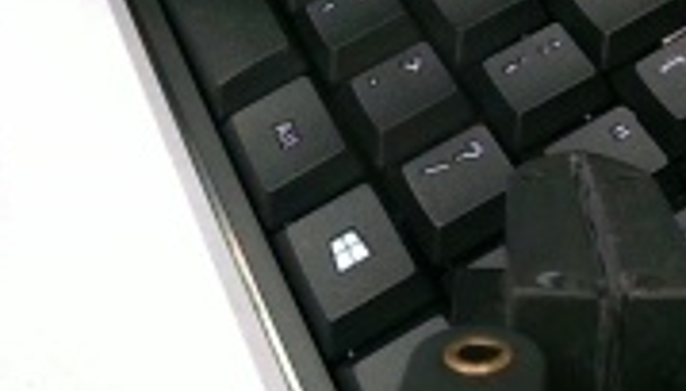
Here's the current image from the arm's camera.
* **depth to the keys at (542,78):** 124 millimeters
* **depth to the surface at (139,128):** 168 millimeters
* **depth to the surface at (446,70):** 131 millimeters
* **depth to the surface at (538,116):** 123 millimeters
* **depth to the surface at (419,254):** 123 millimeters
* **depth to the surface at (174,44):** 157 millimeters
